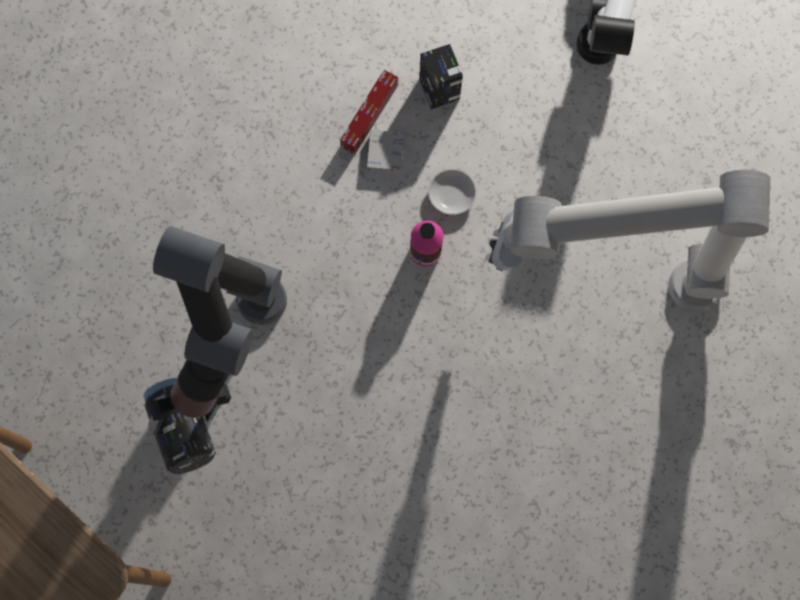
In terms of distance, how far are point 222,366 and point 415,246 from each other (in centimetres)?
66.8

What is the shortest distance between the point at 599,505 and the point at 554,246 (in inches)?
23.27

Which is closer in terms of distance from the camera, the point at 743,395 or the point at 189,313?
the point at 189,313

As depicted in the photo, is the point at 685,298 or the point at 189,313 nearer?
the point at 189,313

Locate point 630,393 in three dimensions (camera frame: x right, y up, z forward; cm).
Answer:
(45.5, -18.5, 255.1)

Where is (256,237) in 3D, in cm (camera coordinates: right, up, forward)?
(-29.1, 12.7, 262.2)

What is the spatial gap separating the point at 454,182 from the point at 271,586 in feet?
2.898

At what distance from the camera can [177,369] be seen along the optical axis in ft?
8.390

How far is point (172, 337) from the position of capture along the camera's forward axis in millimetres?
2573

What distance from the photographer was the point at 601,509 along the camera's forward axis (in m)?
2.497

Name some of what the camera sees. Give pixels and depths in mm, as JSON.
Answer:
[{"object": "box", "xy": [369, 112], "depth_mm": 2639}, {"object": "bottle", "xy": [426, 243], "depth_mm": 2493}]

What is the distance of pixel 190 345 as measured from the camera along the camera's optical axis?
1940mm

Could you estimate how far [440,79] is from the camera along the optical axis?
2.570 meters

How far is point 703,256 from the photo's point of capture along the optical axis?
2.349 meters

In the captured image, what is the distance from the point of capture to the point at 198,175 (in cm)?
265.3

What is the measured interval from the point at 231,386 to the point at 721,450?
3.179ft

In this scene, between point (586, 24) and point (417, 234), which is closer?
point (417, 234)

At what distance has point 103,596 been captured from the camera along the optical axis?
2005 mm
